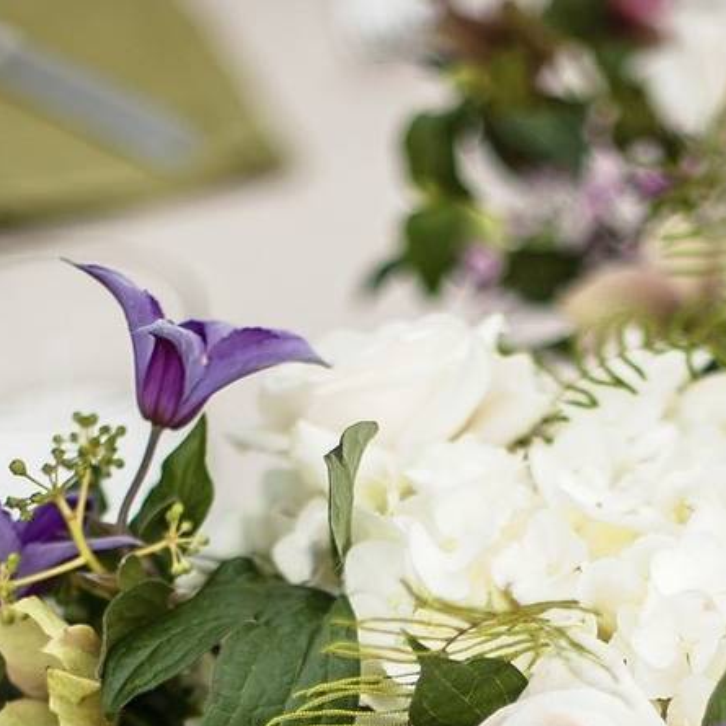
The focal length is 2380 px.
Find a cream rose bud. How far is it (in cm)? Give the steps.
Position in the image: (411, 384)
Endpoints: (261, 387), (542, 380)
Size in the image = √((542 - 261)² + (387 - 380)²) = 281 px
Actual size ≈ 8.8 cm
Distance = focal length × actual size / size in the image = 2380 × 8.8 / 281 = 74.5 cm
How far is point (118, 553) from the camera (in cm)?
71.6
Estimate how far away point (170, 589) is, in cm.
71.3
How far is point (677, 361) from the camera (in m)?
0.777
